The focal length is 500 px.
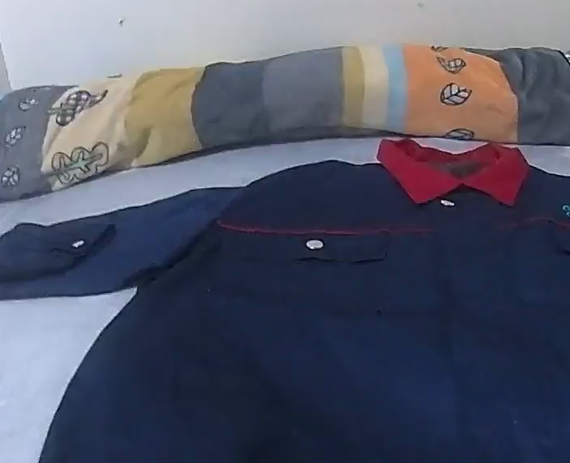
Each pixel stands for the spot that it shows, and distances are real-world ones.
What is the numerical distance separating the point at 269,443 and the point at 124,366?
10.8 centimetres

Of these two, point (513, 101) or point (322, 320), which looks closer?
point (322, 320)

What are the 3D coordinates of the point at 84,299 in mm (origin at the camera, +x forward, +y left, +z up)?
(392, 167, -51)

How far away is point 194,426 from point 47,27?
1.47 m

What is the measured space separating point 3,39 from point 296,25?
888 mm

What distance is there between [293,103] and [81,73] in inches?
38.40

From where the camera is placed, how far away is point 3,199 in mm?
759

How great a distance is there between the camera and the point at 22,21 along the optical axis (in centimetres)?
128.9

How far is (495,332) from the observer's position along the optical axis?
0.27 meters

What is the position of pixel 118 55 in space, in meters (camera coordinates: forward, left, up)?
(1.352, 0.478, 0.533)

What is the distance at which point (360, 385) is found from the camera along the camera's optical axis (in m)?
0.24

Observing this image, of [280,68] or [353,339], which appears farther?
[280,68]

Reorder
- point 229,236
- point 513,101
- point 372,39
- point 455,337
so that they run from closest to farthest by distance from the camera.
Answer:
point 455,337 → point 229,236 → point 513,101 → point 372,39

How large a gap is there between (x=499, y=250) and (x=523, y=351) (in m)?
0.12

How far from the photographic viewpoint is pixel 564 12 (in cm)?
120.3

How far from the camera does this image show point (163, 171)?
70.6 centimetres

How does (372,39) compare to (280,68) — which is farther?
(372,39)

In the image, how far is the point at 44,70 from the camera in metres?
1.37

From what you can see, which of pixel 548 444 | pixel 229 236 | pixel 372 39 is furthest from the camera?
pixel 372 39

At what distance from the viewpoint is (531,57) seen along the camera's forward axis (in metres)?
0.70

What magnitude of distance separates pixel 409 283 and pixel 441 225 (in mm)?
94

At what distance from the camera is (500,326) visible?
0.28 metres

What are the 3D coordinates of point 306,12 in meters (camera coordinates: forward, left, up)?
(1.282, -0.052, 0.607)
